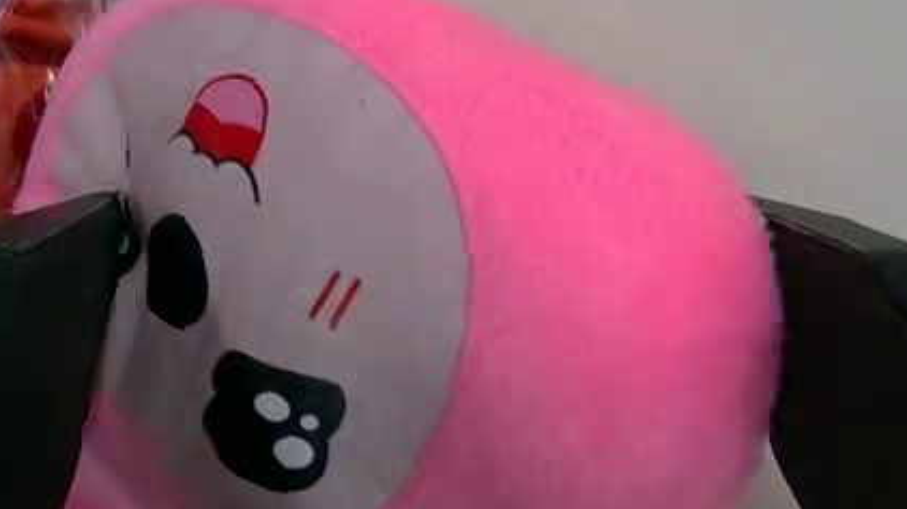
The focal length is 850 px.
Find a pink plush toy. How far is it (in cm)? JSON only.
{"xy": [439, 359], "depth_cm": 7.7}
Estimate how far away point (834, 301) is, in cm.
7.6
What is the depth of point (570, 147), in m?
0.080
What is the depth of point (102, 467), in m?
0.098
